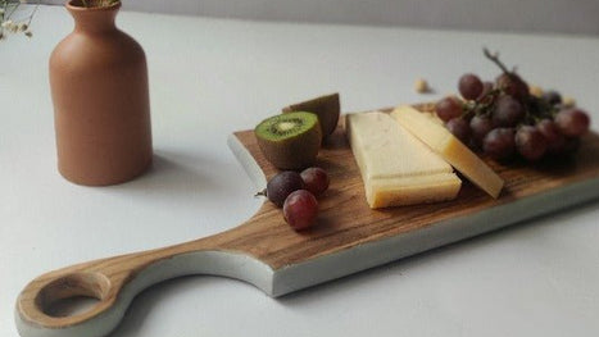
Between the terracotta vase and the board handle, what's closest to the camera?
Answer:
the board handle
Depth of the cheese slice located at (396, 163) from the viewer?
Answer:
82.9 centimeters
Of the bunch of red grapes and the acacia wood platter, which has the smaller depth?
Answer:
the acacia wood platter
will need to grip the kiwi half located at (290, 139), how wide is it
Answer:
4.5 centimeters
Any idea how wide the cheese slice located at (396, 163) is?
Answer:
5.4 centimeters
